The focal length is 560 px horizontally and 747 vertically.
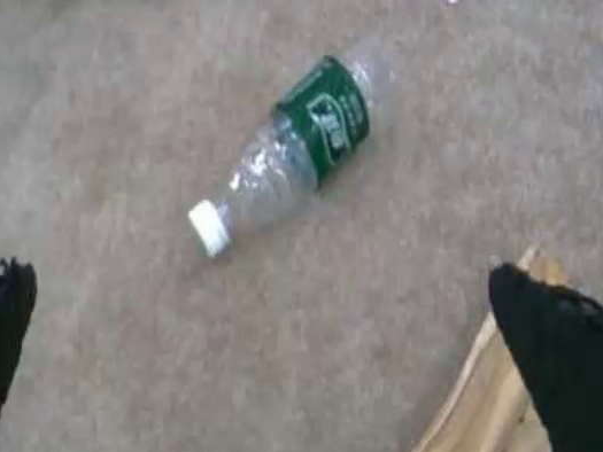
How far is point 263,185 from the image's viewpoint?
16.68 inches

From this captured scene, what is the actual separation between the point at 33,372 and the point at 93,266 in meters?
0.083

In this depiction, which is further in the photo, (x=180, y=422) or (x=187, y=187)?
(x=187, y=187)

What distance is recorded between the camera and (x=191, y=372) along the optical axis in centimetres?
39.4

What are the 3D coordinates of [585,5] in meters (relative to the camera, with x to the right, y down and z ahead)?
(0.233, -0.137, 0.516)

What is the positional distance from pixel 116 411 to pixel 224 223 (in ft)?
0.432

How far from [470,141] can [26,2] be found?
55.3 cm

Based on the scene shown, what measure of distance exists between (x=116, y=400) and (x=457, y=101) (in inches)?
12.85

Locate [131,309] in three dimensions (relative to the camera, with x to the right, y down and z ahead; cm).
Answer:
(-13.6, 5.0, 42.9)

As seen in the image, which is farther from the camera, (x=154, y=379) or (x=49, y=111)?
(x=49, y=111)

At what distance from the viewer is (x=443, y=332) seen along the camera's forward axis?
15.15 inches

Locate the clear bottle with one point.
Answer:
(293,152)

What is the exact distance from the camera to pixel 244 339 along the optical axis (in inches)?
15.84

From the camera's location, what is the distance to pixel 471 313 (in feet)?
1.275

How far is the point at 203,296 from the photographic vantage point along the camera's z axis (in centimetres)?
42.5

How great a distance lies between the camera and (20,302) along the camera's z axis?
0.113 m

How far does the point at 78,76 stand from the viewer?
589 mm

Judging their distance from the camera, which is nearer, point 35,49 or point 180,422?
point 180,422
